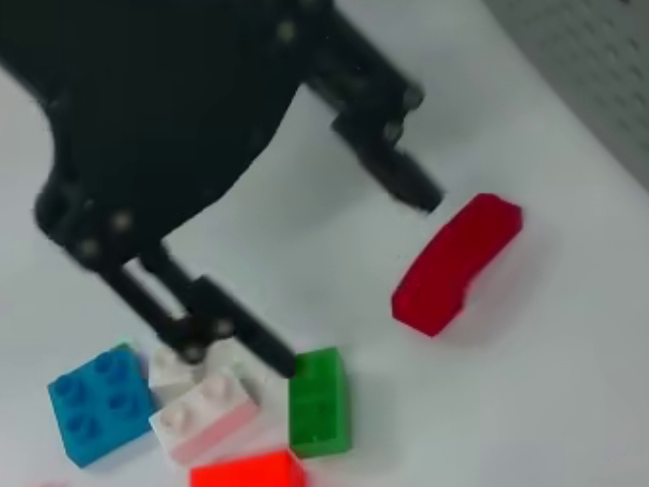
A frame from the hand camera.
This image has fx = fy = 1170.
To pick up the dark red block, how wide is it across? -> 0.018m
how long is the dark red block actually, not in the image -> 0.049m
